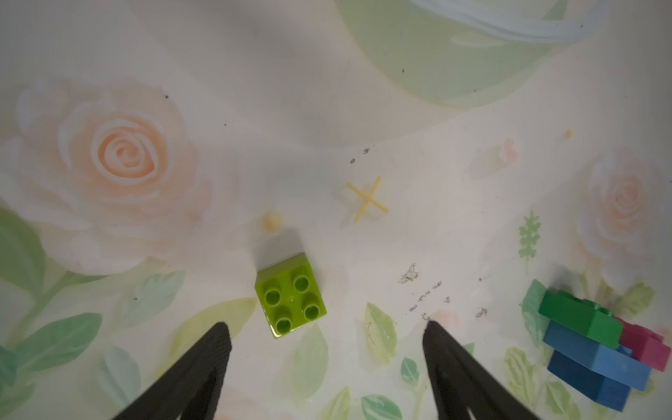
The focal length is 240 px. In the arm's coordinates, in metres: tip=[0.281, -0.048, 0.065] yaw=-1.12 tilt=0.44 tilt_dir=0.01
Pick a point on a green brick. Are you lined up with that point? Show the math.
Green brick: at (285, 286)
Going straight down, the gripper lands at: (315, 294)
Offset right in the picture ≈ -0.017 m
Offset up in the picture ≈ 0.006 m
Picture right, in the arm's axes = (cos(yaw), sin(yaw)) = (cos(-1.12), sin(-1.12)) = (0.436, -0.900)
Picture up, in the arm's axes = (-sin(yaw), cos(yaw)) = (0.900, 0.436)
Move = offset right × picture right + offset up × picture up = -0.017 × (0.436, -0.900) + 0.006 × (0.900, 0.436) = (-0.002, 0.018) m
Target = tip + move = (0.281, -0.048) + (-0.002, 0.018) = (0.279, -0.030) m
Distance to move = √((-0.002)² + 0.018²) = 0.018 m
Lined up (within 0.02 m)? 0.018 < 0.02, so yes
